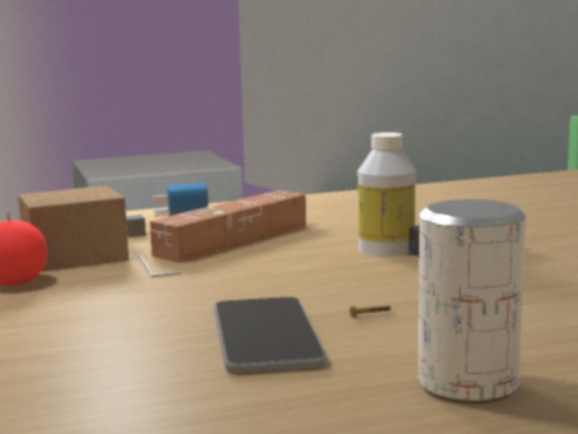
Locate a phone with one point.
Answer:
(267, 336)

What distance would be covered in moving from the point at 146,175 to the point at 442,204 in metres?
1.70

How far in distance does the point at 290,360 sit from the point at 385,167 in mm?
337

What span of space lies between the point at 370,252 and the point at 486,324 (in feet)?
1.26

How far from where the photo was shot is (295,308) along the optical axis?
0.78m

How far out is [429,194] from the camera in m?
1.27

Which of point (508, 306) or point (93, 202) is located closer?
point (508, 306)

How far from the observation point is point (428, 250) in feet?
1.97

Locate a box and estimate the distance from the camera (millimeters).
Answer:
(78,225), 947 millimeters

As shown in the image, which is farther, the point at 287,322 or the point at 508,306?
the point at 287,322

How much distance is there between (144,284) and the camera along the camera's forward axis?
0.89 metres

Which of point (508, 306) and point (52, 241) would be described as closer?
point (508, 306)

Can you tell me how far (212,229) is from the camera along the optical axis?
3.247 feet

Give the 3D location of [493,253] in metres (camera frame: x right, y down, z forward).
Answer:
(0.125, 0.022, 0.581)

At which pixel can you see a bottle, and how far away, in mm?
(385,198), 952 mm

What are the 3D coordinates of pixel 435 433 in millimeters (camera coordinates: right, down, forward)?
(88, 130, 566)

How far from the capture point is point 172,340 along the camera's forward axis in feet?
2.41

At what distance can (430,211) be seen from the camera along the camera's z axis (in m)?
0.60

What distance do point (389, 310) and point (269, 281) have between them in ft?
0.48

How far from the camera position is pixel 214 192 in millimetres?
2320
